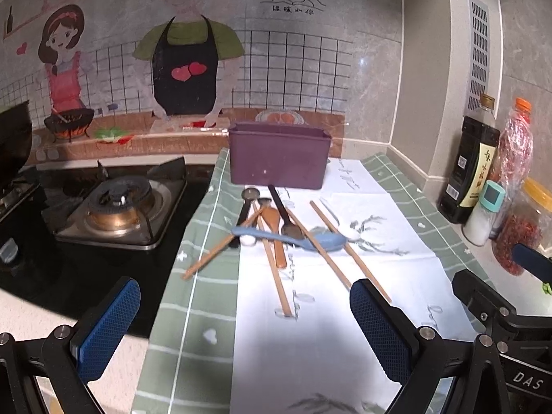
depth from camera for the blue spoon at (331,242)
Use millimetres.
321 millimeters.

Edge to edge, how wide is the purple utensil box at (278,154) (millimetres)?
180 millimeters, roughly.

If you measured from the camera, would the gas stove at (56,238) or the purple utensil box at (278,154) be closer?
The nearer one is the gas stove.

